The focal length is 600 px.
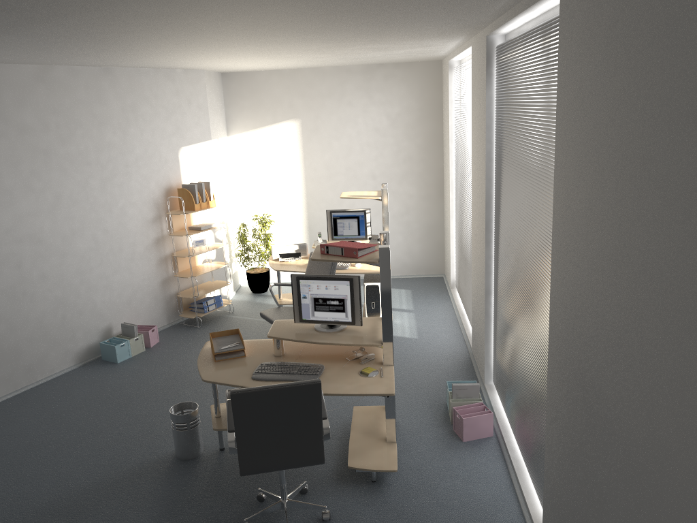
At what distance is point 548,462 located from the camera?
3.14 meters

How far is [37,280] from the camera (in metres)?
5.81

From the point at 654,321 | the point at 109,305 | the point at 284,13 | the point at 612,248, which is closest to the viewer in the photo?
the point at 654,321

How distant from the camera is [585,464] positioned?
2526 mm

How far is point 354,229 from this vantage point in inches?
277

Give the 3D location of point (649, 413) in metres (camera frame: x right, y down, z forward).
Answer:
(0.93, 0.47, 1.88)

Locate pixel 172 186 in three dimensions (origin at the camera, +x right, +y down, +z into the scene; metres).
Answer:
(-2.10, -0.89, 7.19)

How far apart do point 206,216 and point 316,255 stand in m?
3.88

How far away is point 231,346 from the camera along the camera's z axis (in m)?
4.43

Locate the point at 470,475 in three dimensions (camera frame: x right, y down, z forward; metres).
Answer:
(0.83, 1.45, 4.10)

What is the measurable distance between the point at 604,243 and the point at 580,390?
0.70m

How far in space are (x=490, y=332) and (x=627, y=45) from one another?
11.5ft

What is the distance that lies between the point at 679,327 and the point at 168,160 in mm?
6374

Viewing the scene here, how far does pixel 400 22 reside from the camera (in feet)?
13.3

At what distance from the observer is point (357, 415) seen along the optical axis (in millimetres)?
4705

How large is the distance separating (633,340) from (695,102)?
800 millimetres

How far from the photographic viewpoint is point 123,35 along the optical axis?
12.8 feet

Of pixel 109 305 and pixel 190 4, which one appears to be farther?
pixel 109 305

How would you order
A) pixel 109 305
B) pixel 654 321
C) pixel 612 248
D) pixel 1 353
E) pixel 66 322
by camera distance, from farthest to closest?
pixel 109 305
pixel 66 322
pixel 1 353
pixel 612 248
pixel 654 321

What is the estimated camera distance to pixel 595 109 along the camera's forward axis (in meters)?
2.26

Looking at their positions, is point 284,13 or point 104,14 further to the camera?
point 284,13

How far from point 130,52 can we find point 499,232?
333 centimetres
